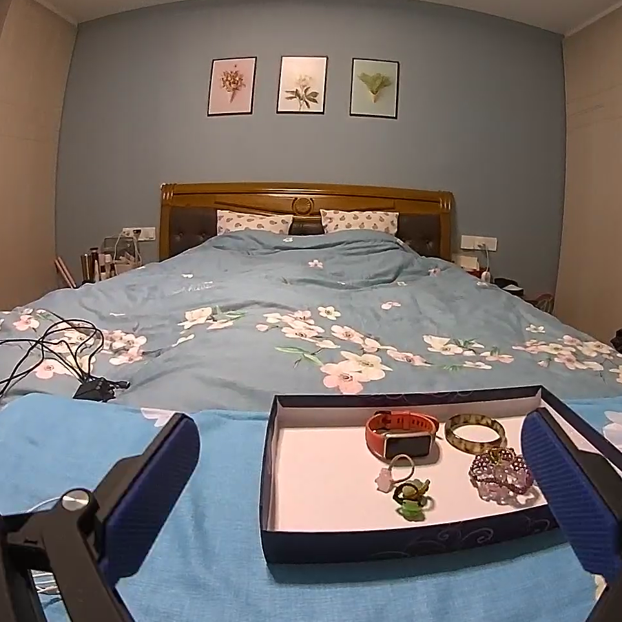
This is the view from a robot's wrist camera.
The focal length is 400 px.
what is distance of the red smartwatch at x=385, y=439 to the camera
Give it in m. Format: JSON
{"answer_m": 0.327}

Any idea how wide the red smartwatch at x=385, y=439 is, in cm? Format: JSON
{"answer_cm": 6.1}

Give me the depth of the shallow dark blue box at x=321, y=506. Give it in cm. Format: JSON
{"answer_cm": 26.8}

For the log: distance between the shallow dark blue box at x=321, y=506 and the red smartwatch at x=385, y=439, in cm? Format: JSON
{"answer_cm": 8.5}

